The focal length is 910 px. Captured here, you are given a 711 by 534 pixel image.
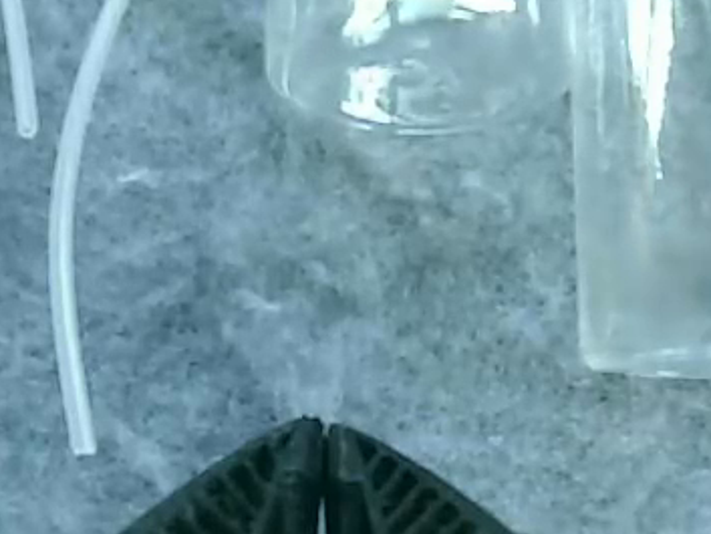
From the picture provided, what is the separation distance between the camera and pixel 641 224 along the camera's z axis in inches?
5.59

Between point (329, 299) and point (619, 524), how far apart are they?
0.182 feet

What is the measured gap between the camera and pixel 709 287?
0.140 m

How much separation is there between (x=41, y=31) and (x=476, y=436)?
0.094m

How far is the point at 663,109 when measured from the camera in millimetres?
145

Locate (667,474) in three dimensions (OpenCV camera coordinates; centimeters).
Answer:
(4.8, 3.2, 13.6)

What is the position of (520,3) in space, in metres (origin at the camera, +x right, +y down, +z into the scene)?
(0.027, -0.043, 0.146)

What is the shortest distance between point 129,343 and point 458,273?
51 millimetres

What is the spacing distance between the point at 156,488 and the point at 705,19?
0.375ft

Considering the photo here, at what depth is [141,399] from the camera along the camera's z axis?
13.8 cm

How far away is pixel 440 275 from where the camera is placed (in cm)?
14.1

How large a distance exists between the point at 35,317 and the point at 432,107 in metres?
0.069

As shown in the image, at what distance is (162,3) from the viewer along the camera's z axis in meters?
0.148

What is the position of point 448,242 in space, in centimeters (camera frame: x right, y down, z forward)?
(1.5, -0.4, 14.2)

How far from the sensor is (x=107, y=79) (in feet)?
0.480

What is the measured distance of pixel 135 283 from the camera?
140 mm

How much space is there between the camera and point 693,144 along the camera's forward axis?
0.472 ft

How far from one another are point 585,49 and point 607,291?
1.56 inches
